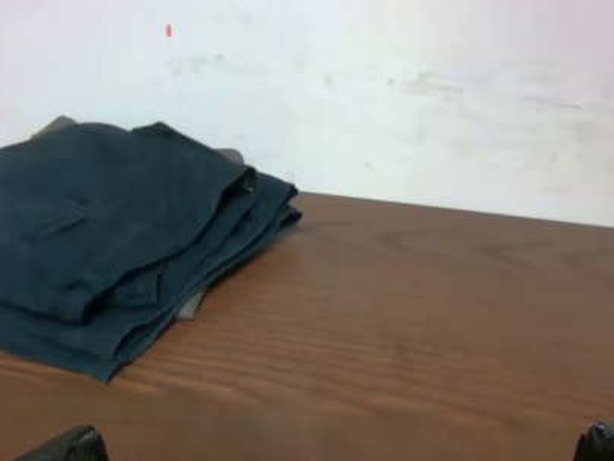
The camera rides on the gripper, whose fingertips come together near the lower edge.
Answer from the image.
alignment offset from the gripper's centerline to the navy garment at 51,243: Left 22.3 centimetres and down 7.1 centimetres.
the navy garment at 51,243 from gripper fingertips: 36.3 centimetres.
